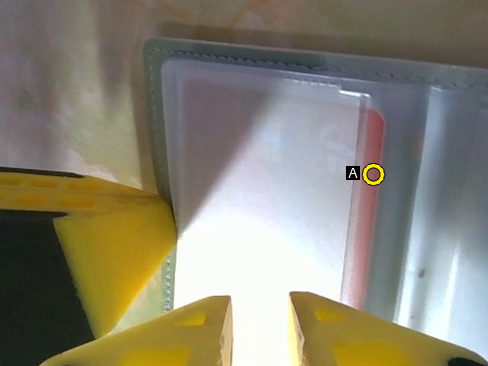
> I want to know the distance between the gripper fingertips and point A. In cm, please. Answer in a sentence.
The gap from the gripper tips to point A is around 3.7 centimeters.
